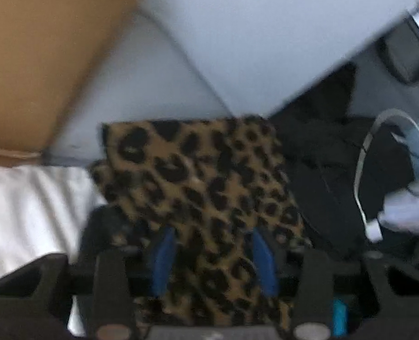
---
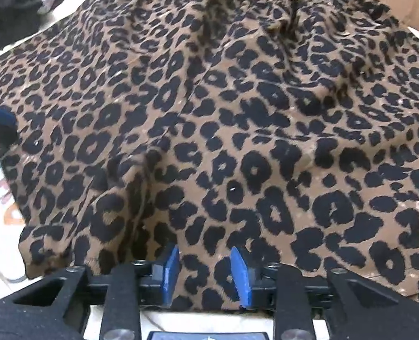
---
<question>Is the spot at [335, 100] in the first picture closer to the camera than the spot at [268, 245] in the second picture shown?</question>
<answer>No</answer>
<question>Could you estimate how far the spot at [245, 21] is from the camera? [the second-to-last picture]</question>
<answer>9.4 inches</answer>
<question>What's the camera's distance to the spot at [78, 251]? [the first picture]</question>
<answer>8.0 inches</answer>
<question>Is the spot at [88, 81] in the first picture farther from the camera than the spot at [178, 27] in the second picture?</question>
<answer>No</answer>
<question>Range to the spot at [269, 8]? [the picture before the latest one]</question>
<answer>9.2 inches</answer>
